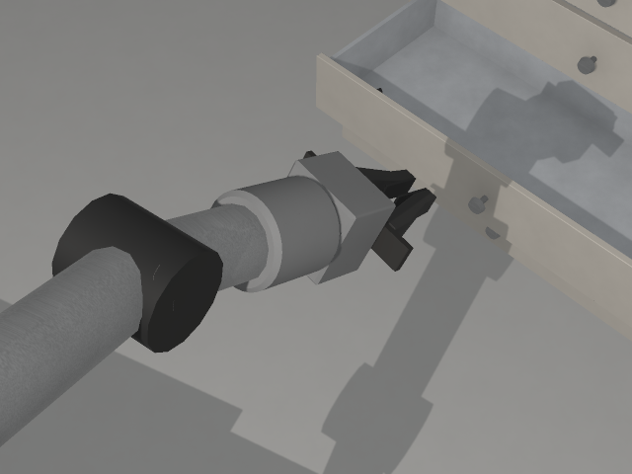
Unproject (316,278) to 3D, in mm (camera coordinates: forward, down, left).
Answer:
(583, 24, 0)

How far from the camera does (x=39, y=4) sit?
2.343 m

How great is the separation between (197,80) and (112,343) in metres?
1.805

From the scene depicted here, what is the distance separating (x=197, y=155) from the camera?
2058 millimetres

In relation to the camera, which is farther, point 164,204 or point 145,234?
point 164,204

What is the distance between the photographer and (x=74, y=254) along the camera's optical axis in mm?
469

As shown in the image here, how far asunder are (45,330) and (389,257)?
248 mm

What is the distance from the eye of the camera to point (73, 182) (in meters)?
2.012

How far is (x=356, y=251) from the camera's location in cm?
59.2

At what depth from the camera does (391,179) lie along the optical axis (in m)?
0.648

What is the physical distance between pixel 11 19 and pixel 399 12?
1009mm

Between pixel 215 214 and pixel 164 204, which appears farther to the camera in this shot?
pixel 164 204

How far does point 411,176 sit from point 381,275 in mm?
1223

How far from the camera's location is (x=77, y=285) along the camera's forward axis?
1.414 feet

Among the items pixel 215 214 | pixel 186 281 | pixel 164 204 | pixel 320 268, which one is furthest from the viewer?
pixel 164 204

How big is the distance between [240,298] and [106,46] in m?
0.756

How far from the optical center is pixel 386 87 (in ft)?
5.880

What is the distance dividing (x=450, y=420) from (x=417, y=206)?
1.124 meters

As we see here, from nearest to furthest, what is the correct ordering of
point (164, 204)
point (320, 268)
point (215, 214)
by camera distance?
1. point (215, 214)
2. point (320, 268)
3. point (164, 204)

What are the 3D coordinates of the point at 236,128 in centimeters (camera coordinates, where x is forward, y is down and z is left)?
(210.5, -22.6, 16.6)

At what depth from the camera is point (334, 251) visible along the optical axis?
0.563 m

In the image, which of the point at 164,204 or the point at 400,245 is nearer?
the point at 400,245

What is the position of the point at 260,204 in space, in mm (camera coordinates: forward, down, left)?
(526, -17, 29)
